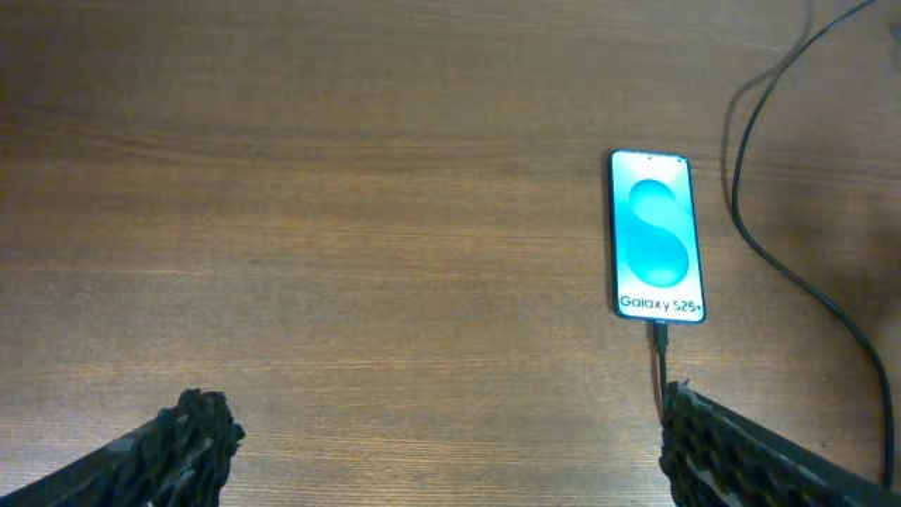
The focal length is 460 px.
Input: Confirm or deny: the phone is wider than 50 mm. Yes or no?
Output: yes
Input: distance camera the phone
In mm, please.
Output: 378 mm
